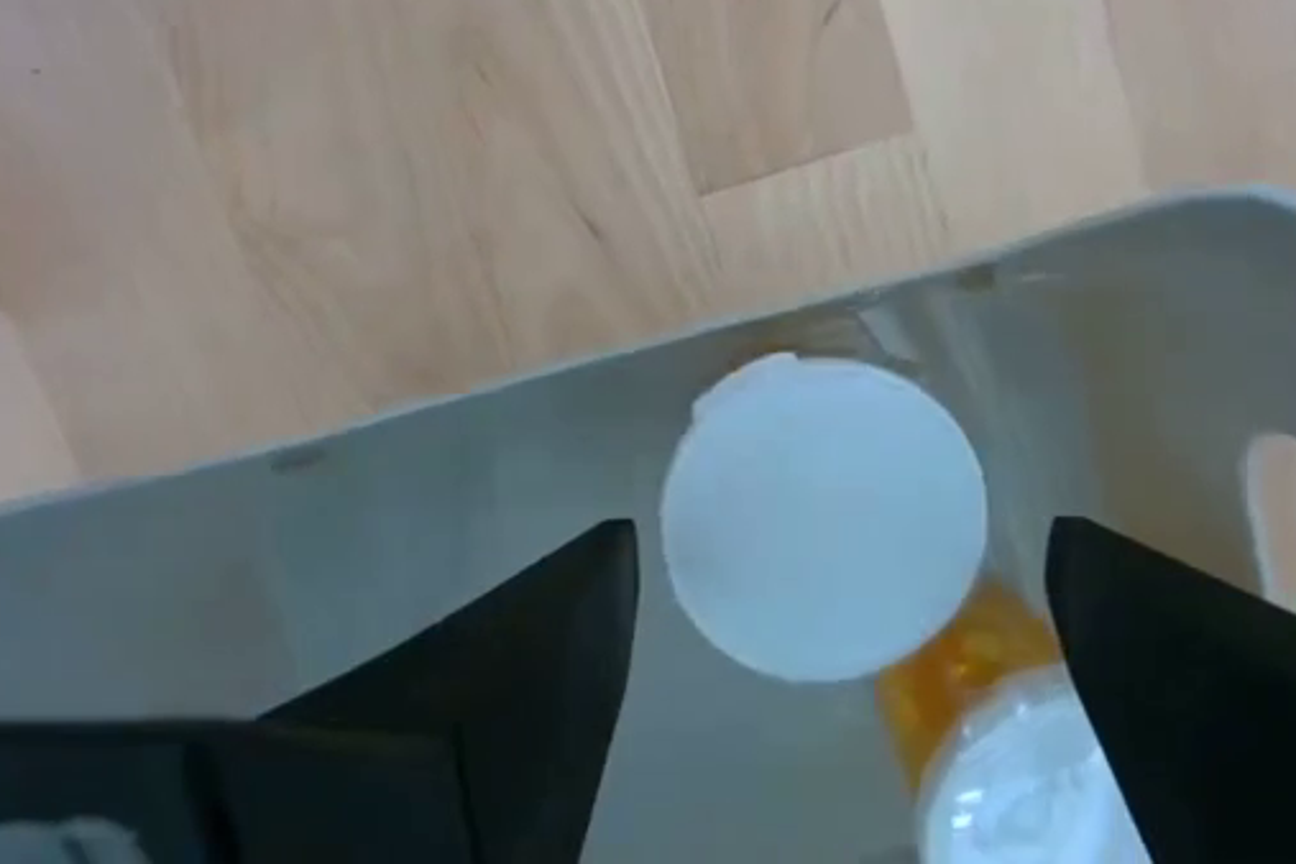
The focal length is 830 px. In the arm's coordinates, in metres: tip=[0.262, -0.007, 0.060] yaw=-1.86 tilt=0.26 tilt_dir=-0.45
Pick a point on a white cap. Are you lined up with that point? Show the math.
White cap: pixel (821, 504)
Where the gripper would land: (837, 544)
Offset right in the image ≈ -0.002 m
Offset up in the image ≈ 0.006 m
Image right, in the arm's axes = (cos(yaw), sin(yaw)) = (cos(-1.86), sin(-1.86)) = (-0.285, -0.958)
Image up, in the arm's axes = (-sin(yaw), cos(yaw)) = (0.958, -0.285)
Move = offset right · image right + offset up · image up = -0.002 · (-0.285, -0.958) + 0.006 · (0.958, -0.285) = (0.006, 0.000) m
Target = tip + move = (0.262, -0.007) + (0.006, 0.000) = (0.268, -0.007) m
Length of the move = √(0.006² + 0.000²) = 0.006 m
Lined up (within 0.02 m)? 0.006 < 0.02, so yes
